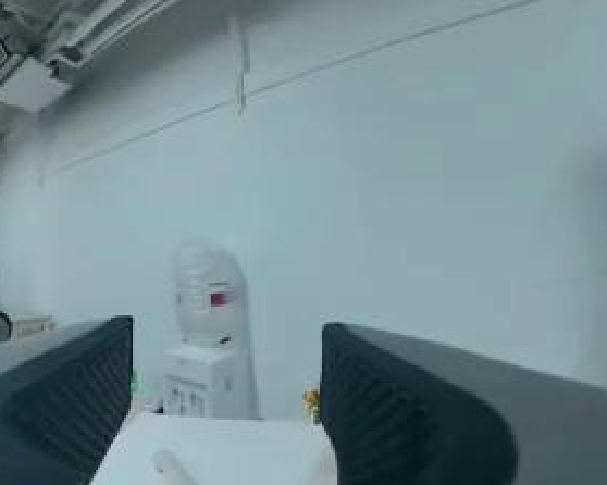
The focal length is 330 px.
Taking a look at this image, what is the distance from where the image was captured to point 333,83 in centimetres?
141.8

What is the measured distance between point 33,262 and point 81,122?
62.10 inches

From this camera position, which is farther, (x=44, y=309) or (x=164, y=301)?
(x=44, y=309)

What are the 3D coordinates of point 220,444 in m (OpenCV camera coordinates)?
(-0.201, 0.566, 0.855)

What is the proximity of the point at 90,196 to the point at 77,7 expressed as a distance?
5.199 ft

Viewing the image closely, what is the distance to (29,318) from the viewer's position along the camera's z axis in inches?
87.48

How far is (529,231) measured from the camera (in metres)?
1.119

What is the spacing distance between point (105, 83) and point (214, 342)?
2365 millimetres

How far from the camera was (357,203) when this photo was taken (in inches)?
54.49

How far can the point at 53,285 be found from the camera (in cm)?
250.5

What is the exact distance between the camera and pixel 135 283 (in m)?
1.982

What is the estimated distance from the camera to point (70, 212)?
7.894ft

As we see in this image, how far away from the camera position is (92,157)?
228.3 centimetres

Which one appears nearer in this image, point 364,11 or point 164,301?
point 364,11

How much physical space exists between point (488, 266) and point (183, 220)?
1.497 metres

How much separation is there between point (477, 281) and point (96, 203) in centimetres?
247.7

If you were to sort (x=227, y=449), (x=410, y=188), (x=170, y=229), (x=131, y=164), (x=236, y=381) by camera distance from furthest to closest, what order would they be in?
1. (x=131, y=164)
2. (x=170, y=229)
3. (x=236, y=381)
4. (x=410, y=188)
5. (x=227, y=449)

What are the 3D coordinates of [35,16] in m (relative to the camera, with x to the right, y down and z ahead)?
(-2.108, -1.759, 1.655)

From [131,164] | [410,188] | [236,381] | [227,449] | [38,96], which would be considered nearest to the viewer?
[227,449]

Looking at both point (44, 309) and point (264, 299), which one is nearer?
point (264, 299)

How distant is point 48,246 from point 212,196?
2.107m

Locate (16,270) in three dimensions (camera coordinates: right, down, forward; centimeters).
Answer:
(-323.5, 50.0, 295.2)

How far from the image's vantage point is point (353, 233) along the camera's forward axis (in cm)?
139.4
